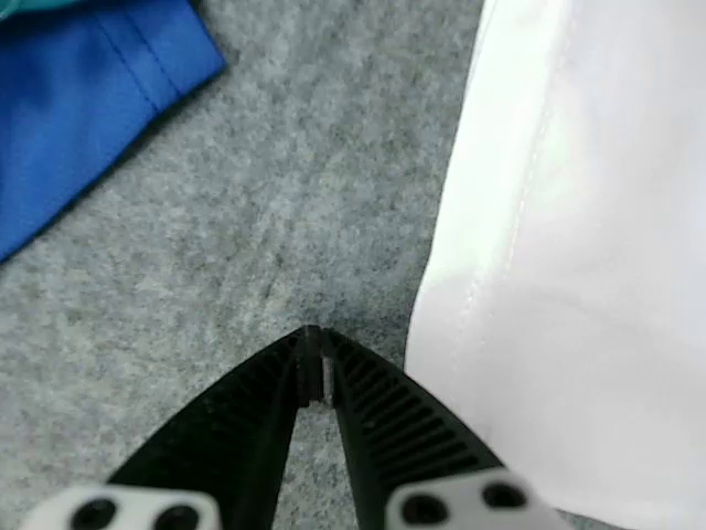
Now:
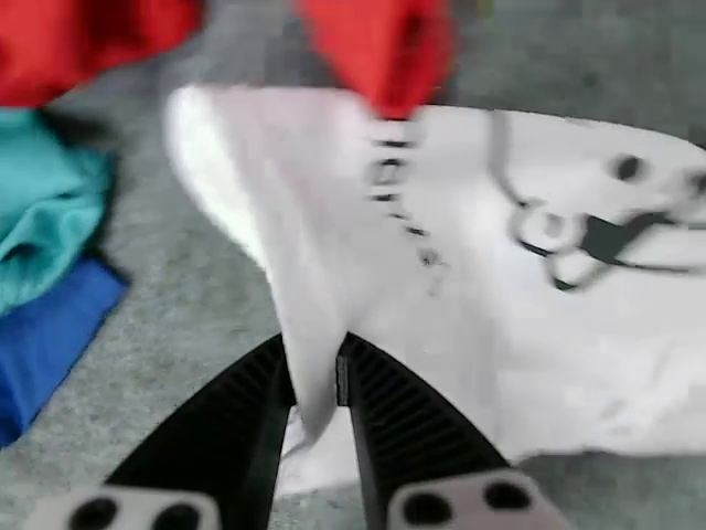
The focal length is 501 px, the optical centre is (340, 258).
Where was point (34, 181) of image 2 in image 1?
out of view
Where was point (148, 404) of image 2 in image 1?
[180, 311]
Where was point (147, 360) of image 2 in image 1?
[207, 225]
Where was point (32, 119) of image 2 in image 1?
out of view
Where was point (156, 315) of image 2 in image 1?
[252, 140]
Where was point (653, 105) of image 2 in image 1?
out of view
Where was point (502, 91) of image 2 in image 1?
out of view
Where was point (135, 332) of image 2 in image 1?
[208, 165]
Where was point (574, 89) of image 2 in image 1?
out of view
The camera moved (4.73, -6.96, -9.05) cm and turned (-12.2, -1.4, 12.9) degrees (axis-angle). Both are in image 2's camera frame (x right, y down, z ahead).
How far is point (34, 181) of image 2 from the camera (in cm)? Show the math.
Match in image 1: out of view, so can't triangulate
Depth by eye ~ 16.8 cm
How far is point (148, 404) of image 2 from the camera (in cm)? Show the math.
Match in image 1: (180, 311)
Lens distortion: small
Corrected for the turn = (180, 311) rotated by (12.2, 1.4, -12.9) degrees = (198, 237)
Shift in y = 237 - 404 = -167 px
Pixels from centre = 237 - 258 = -21 px
Depth = (focal length * move down - pixels from centre * move ahead) / shift = (501 * (-6.96) - (-21) * (-9.05)) / (-167) = (-3486.96 - 190.05) / (-167) = -3677.01 / (-167) = 22.0 cm
